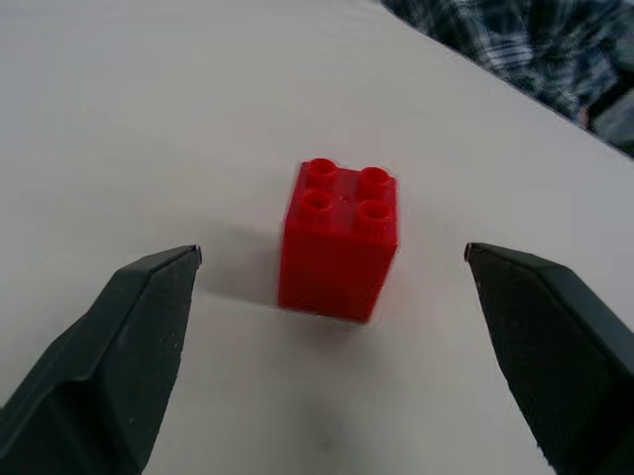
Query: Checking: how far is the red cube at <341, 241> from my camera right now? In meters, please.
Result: approximately 0.107m
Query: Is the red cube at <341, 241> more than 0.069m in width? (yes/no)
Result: no
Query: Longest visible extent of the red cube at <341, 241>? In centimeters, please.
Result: approximately 4.9cm
